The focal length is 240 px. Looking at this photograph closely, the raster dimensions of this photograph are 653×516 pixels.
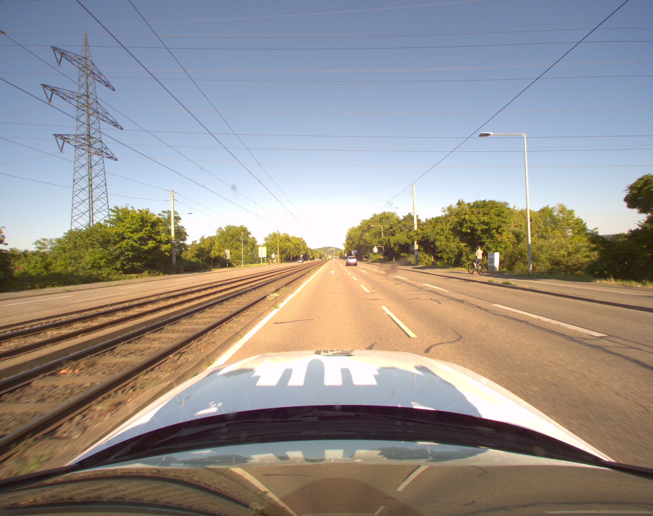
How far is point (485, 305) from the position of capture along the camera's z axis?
7336mm

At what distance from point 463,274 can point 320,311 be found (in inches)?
544

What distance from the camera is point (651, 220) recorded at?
9.80m

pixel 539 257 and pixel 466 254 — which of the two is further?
pixel 466 254

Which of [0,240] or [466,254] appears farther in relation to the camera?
[466,254]

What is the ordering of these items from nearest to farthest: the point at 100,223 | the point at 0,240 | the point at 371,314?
the point at 371,314
the point at 0,240
the point at 100,223

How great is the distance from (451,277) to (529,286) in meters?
6.42

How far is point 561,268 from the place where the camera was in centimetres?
1865

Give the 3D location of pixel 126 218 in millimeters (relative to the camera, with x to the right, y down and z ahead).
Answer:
(-21842, -3990, 26145)

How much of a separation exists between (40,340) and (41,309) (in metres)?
5.87

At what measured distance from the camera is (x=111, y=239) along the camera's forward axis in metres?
23.7

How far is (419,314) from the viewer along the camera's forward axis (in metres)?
6.27

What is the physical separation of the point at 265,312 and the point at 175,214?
36305 millimetres

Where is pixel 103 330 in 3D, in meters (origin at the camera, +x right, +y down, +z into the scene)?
(-5.13, 1.65, 5.52)

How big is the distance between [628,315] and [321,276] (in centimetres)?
1652

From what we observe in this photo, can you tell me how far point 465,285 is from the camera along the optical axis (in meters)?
12.3

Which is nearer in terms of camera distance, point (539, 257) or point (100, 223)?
point (539, 257)

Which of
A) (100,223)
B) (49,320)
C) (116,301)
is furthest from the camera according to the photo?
(100,223)

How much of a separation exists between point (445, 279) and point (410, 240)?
20634 millimetres

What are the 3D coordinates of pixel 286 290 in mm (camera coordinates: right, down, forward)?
(-1990, 1513, 10922)

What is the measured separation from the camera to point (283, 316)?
6466mm

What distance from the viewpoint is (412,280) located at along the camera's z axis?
597 inches

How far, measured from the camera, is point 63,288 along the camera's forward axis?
60.0 ft
